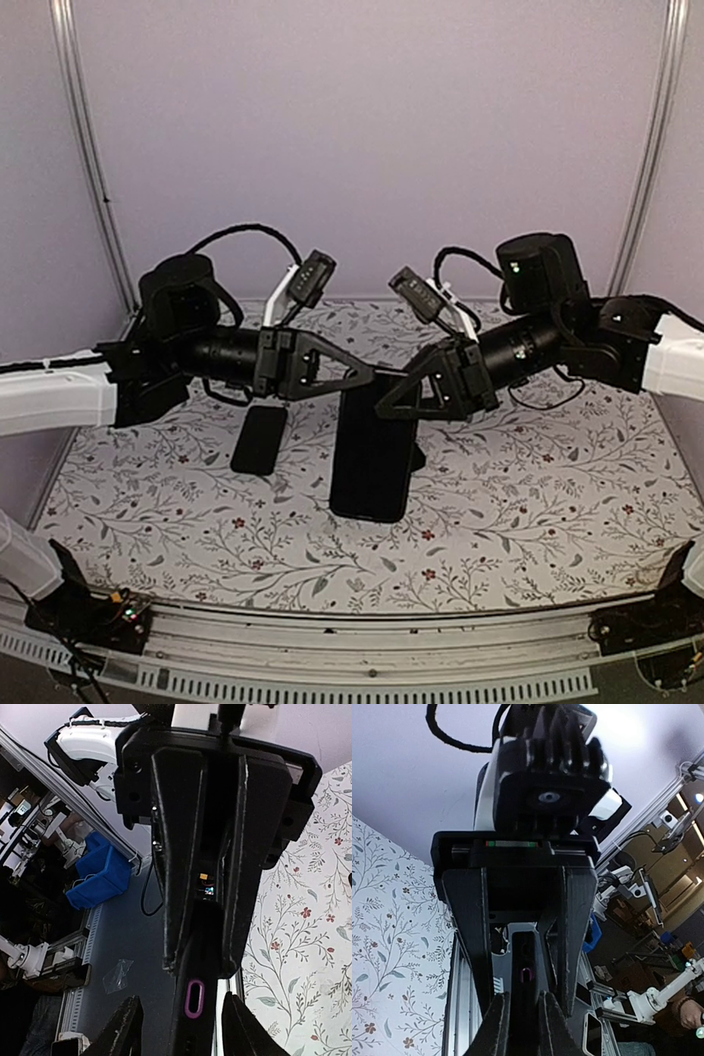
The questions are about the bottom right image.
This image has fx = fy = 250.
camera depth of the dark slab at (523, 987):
9.3 centimeters
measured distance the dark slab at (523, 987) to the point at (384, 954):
38.9 centimeters
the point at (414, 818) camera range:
63.0 centimeters
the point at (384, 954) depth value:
37.6 centimeters
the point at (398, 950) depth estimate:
40.8 centimeters
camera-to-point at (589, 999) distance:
73.3 centimeters
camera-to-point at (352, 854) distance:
46.8 centimeters
